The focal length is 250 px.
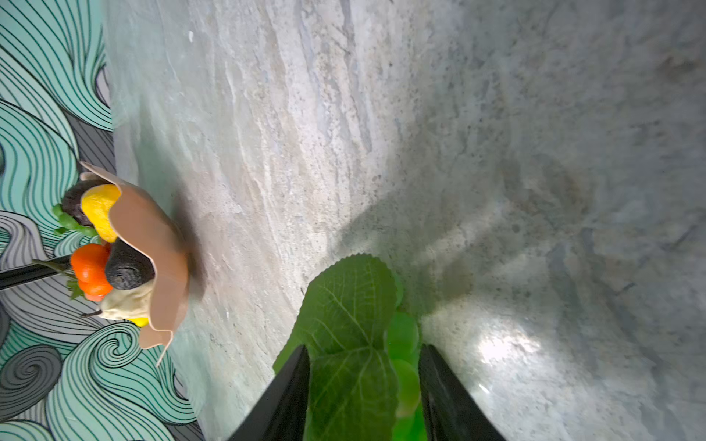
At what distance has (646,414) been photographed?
78 mm

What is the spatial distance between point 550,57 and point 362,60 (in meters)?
0.070

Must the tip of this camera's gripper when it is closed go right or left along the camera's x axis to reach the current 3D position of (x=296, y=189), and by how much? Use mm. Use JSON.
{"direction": "left", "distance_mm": 42}

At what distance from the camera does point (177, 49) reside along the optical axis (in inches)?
8.71

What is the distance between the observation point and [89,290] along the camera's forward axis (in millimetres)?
291

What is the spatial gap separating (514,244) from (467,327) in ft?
0.137

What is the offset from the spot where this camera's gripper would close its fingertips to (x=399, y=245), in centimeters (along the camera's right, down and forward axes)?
(1.9, -3.7, 2.7)

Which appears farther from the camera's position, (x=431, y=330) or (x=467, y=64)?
(x=431, y=330)

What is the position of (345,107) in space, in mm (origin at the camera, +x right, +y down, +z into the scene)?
(-8, -50, 122)

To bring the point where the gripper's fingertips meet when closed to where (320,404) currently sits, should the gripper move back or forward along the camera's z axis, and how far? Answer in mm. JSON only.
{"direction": "back", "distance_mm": 17}

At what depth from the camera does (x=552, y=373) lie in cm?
9.2

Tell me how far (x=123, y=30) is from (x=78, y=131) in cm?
30.7

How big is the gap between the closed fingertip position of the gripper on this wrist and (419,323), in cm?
4.3

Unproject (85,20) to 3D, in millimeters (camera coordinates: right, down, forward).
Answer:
(-403, -266, 360)

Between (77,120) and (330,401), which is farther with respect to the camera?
(77,120)

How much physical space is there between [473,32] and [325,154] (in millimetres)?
84

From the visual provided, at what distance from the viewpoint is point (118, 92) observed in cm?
37.7

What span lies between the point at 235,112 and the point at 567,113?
19.7 cm

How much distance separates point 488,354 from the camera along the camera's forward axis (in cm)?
10.6

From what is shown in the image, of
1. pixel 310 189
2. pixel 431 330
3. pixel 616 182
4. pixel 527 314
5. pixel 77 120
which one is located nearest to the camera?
pixel 616 182

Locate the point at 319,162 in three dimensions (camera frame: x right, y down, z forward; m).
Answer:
(-0.025, -0.029, 0.142)

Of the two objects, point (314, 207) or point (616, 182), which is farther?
point (314, 207)

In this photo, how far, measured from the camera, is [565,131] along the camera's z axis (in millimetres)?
74

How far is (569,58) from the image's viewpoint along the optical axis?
0.070 m

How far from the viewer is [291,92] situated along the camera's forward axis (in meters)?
0.143

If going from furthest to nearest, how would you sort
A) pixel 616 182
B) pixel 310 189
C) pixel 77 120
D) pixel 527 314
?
pixel 77 120 → pixel 310 189 → pixel 527 314 → pixel 616 182
